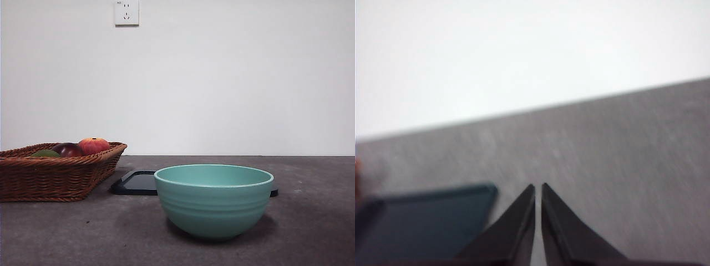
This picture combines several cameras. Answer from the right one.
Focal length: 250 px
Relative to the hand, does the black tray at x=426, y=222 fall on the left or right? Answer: left
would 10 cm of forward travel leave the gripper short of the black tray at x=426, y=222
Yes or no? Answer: yes
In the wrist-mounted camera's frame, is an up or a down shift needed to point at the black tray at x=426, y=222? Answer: down
